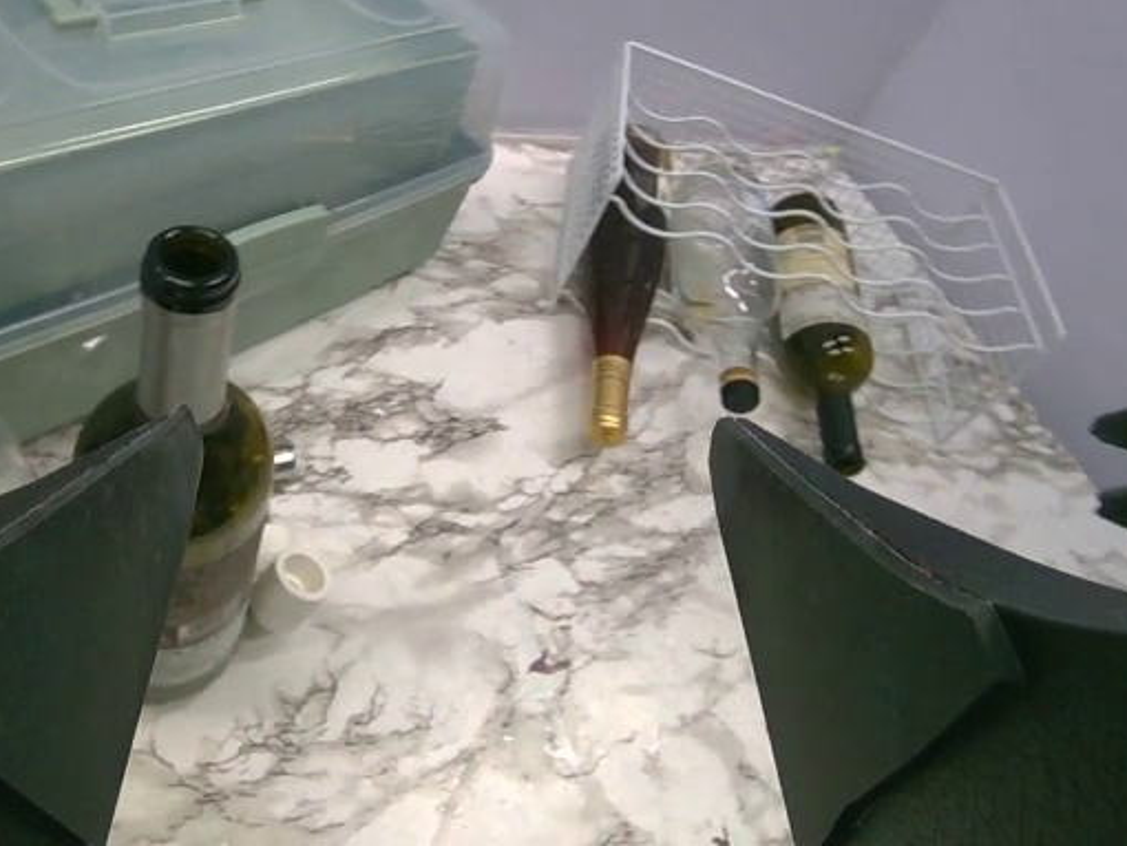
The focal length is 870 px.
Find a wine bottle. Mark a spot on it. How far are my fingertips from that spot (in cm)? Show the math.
Where the fingertips would meet: at (454, 436), depth ≈ 14.9 cm
Wine bottle: at (823, 325), depth ≈ 69.3 cm
Ahead = object depth − fingertip depth = 69.3 − 14.9 = 54.4 cm
Right of the fingertips ≈ 27.1 cm
Down from the fingertips ≈ -1.9 cm
Total distance = √(ahead² + right² + down²) = √(54.4² + 27.1² + (-1.9)²) = 60.8 cm
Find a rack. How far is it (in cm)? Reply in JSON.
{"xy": [955, 303], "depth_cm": 93.1}
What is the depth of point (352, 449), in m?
0.572
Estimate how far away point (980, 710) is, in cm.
7.0
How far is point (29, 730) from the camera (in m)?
0.094
